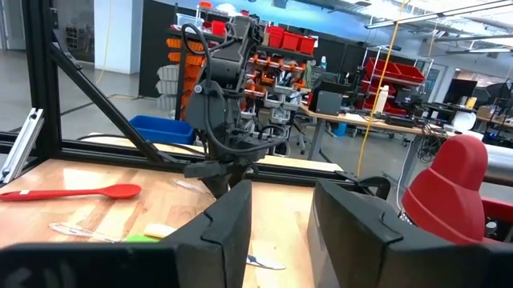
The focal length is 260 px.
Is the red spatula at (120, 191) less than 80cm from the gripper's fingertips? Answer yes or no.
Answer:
yes
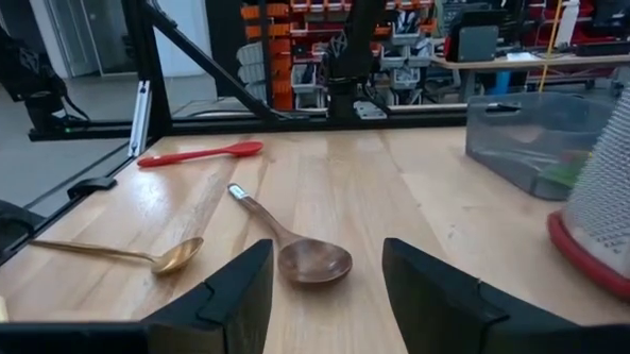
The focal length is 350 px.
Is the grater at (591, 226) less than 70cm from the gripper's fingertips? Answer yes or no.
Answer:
yes
